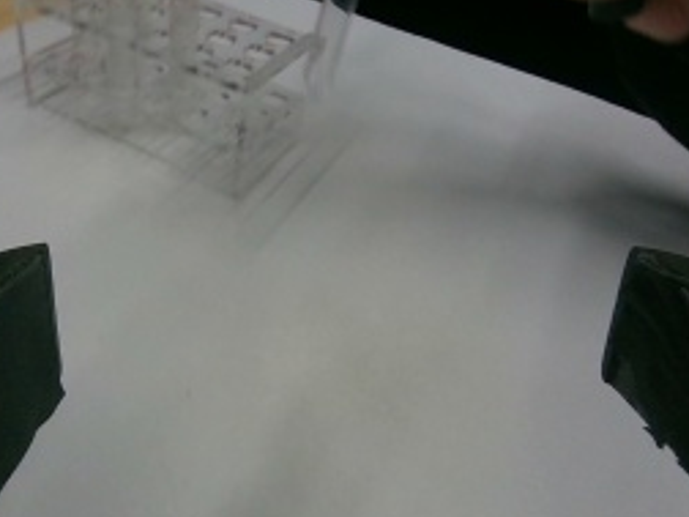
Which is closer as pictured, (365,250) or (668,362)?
(668,362)

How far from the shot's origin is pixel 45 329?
0.259 feet

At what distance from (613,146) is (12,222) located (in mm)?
424

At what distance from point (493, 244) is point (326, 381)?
0.483ft

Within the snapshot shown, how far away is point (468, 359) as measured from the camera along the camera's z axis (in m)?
0.290

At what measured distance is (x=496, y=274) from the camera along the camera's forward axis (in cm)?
33.7

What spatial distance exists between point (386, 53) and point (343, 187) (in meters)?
0.202

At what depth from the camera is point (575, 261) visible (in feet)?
1.189

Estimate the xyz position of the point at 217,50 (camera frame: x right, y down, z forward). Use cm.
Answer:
(-6.8, -11.2, 31.1)

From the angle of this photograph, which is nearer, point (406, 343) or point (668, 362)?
point (668, 362)

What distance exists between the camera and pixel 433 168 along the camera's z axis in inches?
15.78

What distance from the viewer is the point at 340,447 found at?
0.241m

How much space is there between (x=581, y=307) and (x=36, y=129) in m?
0.328

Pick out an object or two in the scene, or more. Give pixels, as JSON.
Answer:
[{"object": "clear rack", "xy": [162, 72]}]

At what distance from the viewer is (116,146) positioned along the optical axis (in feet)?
1.124

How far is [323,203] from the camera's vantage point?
349 mm

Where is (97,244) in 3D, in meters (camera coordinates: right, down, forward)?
(-0.124, -0.007, 0.285)

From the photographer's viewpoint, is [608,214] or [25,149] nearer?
[25,149]
